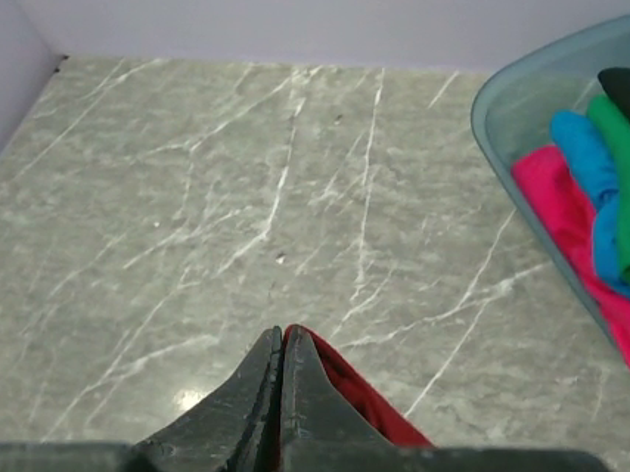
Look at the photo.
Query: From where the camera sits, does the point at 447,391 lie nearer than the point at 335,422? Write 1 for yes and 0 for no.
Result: 0
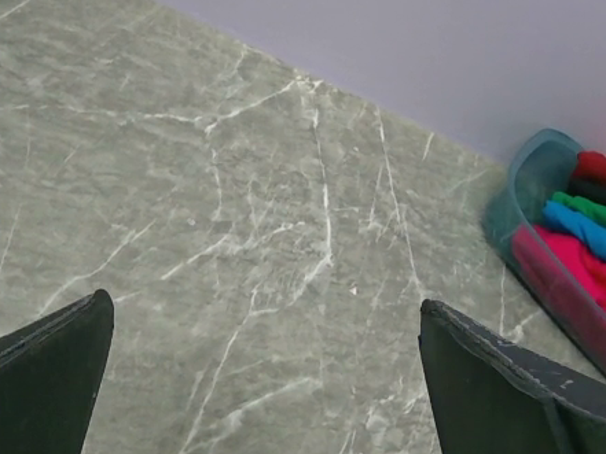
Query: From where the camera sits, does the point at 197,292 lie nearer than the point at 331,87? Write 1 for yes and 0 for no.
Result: 1
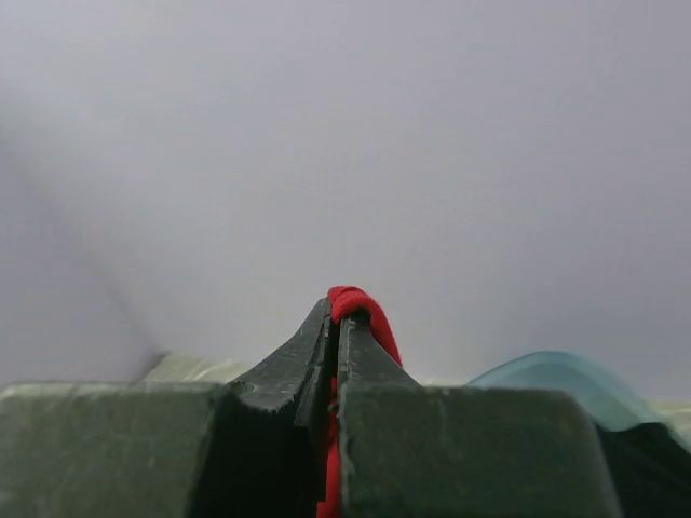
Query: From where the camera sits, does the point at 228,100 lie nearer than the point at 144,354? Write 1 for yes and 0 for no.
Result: 1
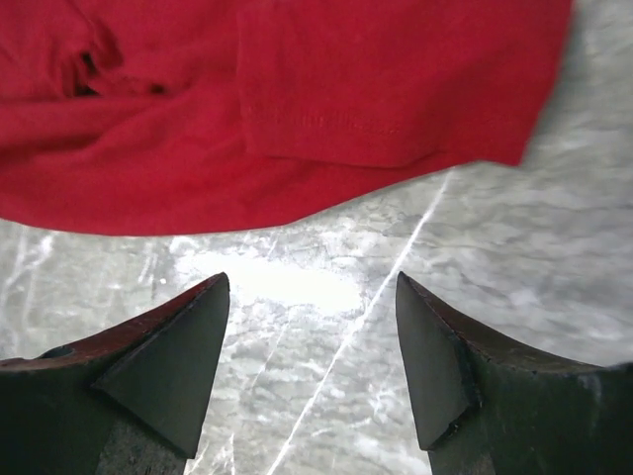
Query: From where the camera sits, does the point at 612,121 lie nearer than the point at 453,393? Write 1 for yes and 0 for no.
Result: 0
